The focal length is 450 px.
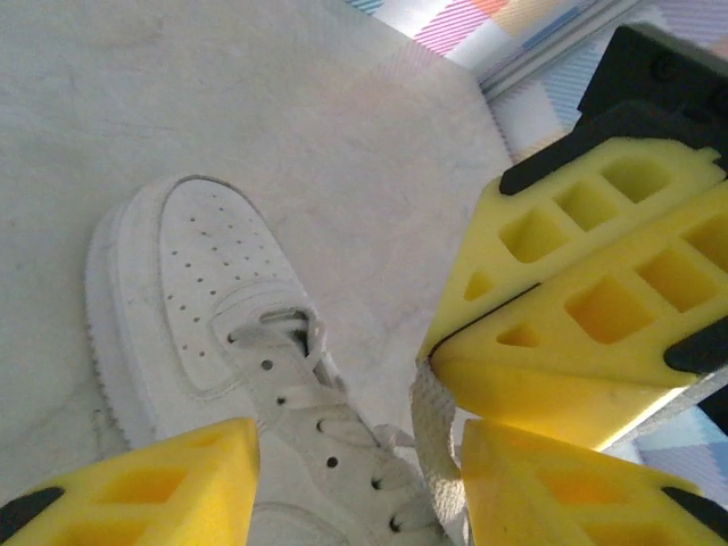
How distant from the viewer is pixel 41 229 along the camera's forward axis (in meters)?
0.184

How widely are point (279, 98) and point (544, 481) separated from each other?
321mm

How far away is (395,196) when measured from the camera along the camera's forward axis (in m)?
0.403

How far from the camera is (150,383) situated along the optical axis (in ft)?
0.517

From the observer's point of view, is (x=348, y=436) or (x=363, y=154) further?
(x=363, y=154)

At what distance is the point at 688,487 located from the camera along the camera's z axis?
64mm

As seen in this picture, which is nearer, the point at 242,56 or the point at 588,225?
the point at 588,225

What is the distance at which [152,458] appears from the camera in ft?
0.237

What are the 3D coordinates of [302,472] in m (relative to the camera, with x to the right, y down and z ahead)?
(-0.018, 0.063, 0.141)

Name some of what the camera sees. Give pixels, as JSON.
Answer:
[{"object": "flat lace", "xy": [436, 438]}]

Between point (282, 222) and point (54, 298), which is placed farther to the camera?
point (282, 222)

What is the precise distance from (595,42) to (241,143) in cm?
65.4

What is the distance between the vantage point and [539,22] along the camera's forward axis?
2.159 ft

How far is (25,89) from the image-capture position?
199mm

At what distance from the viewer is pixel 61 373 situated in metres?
0.170

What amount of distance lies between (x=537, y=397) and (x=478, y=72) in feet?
2.497

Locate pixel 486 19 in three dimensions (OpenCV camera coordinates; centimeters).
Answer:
(17.5, -34.7, 60.2)
